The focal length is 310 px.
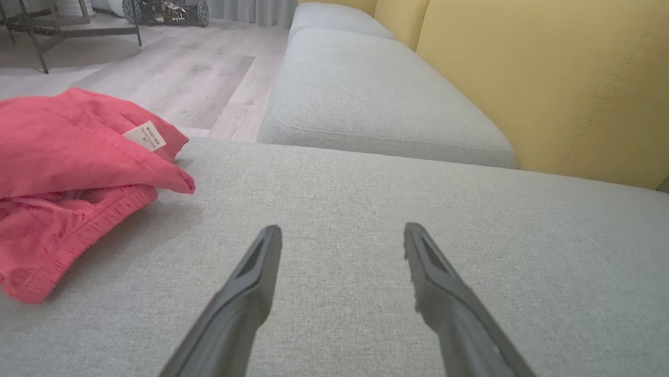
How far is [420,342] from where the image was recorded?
21.5 cm

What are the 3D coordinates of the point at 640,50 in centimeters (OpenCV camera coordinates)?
(52.2, -23.6, 50.0)

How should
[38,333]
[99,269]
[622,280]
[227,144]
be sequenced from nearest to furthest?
[38,333]
[99,269]
[622,280]
[227,144]

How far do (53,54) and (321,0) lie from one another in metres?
1.850

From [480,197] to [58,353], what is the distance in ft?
1.381

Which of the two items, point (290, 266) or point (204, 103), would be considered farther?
point (204, 103)

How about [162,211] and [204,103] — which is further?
[204,103]

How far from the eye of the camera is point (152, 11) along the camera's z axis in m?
2.642

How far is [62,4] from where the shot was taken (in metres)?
2.486

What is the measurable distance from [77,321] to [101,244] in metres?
0.072

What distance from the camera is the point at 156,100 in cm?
141.1

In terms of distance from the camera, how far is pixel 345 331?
0.216 meters

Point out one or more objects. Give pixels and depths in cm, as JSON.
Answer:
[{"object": "garment", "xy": [44, 180], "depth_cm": 21.4}]

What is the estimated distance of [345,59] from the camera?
955mm

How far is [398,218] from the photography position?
324 millimetres

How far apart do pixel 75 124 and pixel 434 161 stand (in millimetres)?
435

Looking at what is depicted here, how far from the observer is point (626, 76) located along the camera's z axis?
52.0 centimetres

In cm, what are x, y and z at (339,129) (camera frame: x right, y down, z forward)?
(1.0, -11.4, 60.8)
